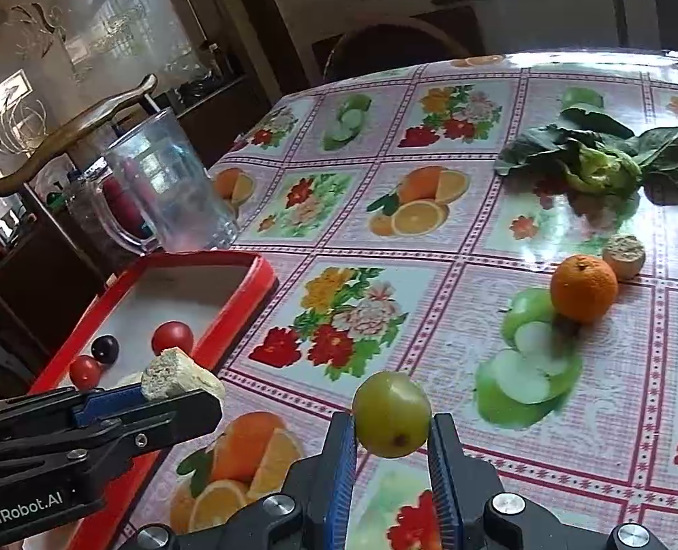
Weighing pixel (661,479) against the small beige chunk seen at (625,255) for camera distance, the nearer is pixel (661,479).
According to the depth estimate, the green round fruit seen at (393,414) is 0.115m from the camera.
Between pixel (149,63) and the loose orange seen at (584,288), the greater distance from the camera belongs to pixel (149,63).
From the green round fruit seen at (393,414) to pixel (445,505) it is 0.039m.
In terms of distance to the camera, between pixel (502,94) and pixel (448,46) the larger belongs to pixel (448,46).
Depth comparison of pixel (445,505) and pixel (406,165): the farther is pixel (406,165).
